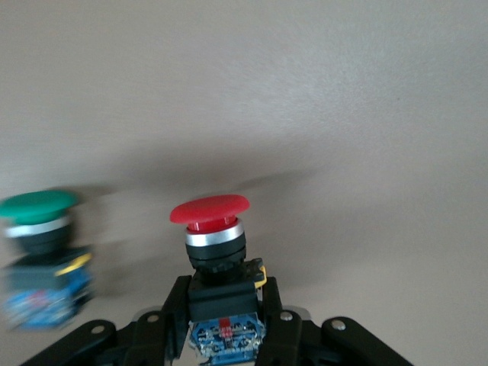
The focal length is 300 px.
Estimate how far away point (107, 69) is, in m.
0.178
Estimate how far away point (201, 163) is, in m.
0.188
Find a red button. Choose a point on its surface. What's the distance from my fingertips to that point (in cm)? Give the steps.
Where the fingertips would meet: pixel (226, 291), depth ≈ 16.4 cm
Red button: pixel (212, 213), depth ≈ 13.9 cm
Ahead = object depth − fingertip depth = 13.9 − 16.4 = -2.5 cm
Right of the fingertips ≈ -0.5 cm
Down from the fingertips ≈ -4.6 cm
Distance = √(ahead² + right² + down²) = √((-2.5)² + (-0.5)² + (-4.6)²) = 5.3 cm
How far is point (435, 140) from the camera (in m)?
0.185
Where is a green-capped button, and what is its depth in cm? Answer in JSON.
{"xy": [34, 207], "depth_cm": 17.1}
